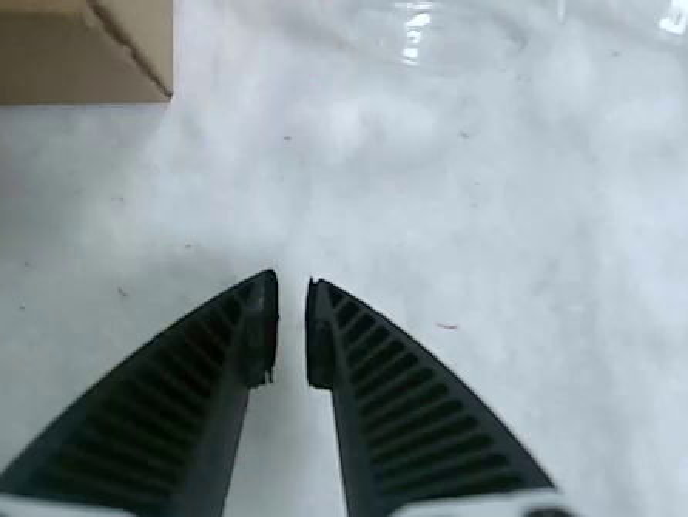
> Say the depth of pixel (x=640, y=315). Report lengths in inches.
roughly 7.6 in
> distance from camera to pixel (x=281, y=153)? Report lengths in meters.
roughly 0.188 m
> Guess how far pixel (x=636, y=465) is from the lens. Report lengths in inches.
roughly 7.5 in
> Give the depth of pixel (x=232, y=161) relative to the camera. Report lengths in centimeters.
roughly 18.7 cm
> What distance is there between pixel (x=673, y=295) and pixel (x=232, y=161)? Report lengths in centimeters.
roughly 12.5 cm
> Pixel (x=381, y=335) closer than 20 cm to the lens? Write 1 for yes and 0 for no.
1
